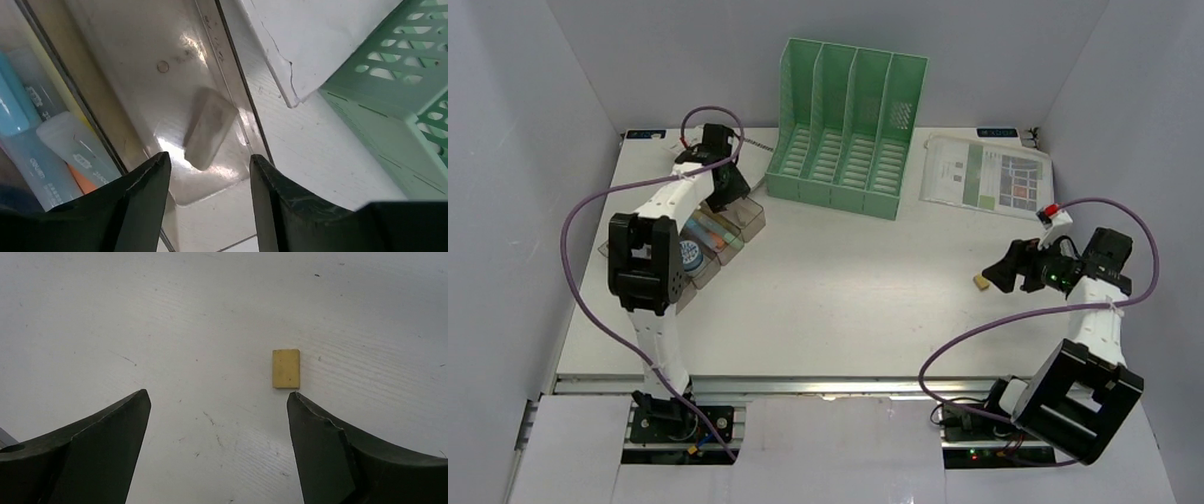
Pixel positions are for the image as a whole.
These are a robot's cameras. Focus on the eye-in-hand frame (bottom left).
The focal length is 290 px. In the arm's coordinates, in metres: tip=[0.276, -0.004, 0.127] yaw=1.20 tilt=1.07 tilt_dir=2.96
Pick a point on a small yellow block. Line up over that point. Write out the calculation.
Small yellow block: at (286, 368)
Spot straight below the gripper: (264, 403)
Gap right in the picture ~ 0.022 m
Gap up in the picture ~ 0.030 m
Picture right, in the arm's axes = (cos(yaw), sin(yaw)) = (cos(1.20), sin(1.20)) = (0.362, 0.932)
Picture up, in the arm's axes = (-sin(yaw), cos(yaw)) = (-0.932, 0.362)
Move = gap right * picture right + gap up * picture up = 0.022 * (0.362, 0.932) + 0.030 * (-0.932, 0.362) = (-0.020, 0.031) m
New position = tip + move = (0.276, -0.004) + (-0.020, 0.031) = (0.256, 0.027) m
Distance to move = sqrt((-0.020)**2 + 0.031**2) = 0.037 m
Lined up before moving (within 0.02 m)? 0.037 >= 0.02, so no
